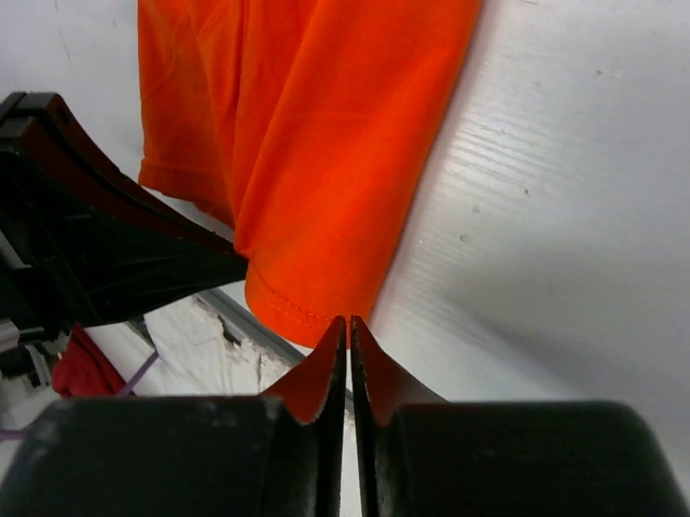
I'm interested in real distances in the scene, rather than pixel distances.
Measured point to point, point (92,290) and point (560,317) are 197 mm apart.
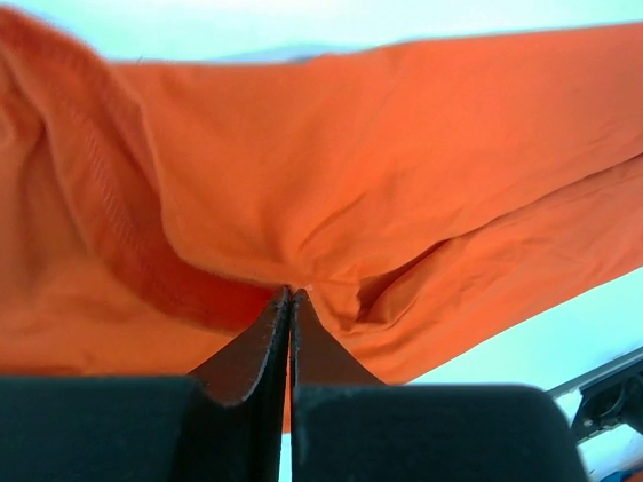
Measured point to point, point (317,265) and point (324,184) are 40 mm apart.
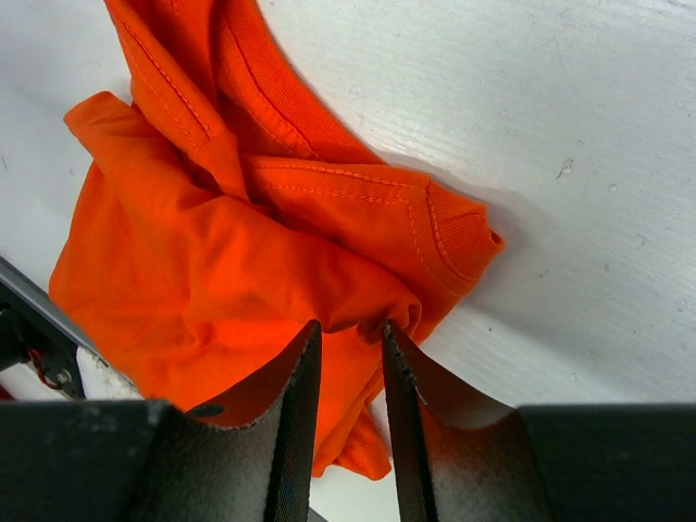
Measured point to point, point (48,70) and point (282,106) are 185 mm apart.
